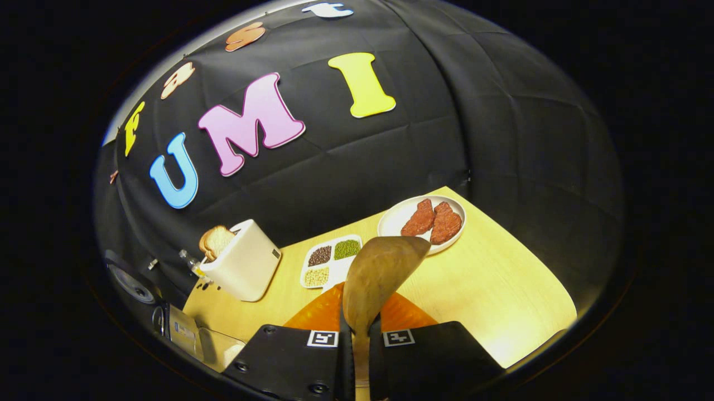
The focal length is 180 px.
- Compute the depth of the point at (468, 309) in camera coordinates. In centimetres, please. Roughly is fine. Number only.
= 18
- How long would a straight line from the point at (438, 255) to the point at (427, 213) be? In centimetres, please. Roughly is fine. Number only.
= 13
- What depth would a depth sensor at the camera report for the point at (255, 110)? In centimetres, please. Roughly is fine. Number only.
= 47
